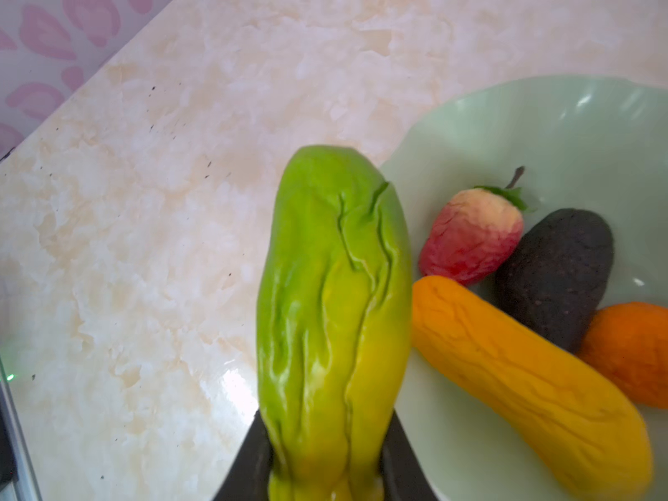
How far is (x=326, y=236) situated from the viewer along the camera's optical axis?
0.07m

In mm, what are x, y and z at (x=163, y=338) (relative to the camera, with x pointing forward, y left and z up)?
(243, 153, -74)

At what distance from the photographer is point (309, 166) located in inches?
3.27

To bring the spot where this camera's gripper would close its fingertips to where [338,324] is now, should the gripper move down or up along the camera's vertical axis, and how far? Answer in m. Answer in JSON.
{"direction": "up", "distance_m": 0.034}

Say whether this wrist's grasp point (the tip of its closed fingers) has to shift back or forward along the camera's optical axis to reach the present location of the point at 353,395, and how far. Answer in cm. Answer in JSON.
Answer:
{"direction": "back", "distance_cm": 2.8}

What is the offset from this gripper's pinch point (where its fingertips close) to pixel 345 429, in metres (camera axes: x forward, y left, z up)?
(-0.029, -0.008, 0.012)

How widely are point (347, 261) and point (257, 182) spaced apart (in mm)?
216

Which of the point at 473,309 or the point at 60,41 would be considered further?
the point at 60,41

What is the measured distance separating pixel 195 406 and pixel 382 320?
0.735ft

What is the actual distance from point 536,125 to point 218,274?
25.6cm

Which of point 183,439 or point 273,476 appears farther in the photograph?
point 183,439

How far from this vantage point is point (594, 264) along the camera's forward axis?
0.519ft

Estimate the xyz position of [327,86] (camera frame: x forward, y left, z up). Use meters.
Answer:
(0.276, 0.007, 0.151)

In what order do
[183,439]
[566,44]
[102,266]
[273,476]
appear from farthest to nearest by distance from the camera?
[102,266] > [566,44] > [183,439] > [273,476]

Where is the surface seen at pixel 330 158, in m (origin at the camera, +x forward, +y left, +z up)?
(0.084, 0.001, 0.026)

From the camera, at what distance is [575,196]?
0.19 m

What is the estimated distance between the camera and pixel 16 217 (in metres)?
0.31

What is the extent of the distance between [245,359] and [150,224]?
0.16 metres

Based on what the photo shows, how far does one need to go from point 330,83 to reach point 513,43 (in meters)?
0.16

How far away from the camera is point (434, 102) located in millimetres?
251

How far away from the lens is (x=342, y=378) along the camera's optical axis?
0.217 feet

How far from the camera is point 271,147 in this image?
0.27 m

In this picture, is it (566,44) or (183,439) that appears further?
(566,44)

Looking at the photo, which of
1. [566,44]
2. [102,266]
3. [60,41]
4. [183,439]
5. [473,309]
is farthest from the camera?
[60,41]

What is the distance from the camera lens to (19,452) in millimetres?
241

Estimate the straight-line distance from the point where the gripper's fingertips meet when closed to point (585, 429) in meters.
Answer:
0.11
